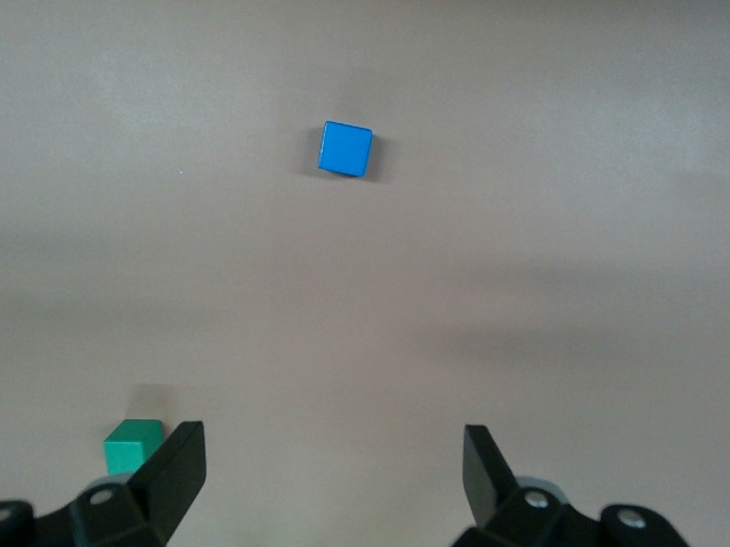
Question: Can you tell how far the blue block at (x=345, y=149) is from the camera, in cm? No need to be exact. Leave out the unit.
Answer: 46

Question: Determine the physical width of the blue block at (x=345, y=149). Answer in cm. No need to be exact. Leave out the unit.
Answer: 5

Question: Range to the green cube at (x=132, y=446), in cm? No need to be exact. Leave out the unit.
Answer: 54

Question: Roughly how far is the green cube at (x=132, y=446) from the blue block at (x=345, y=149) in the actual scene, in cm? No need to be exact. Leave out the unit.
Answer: 44

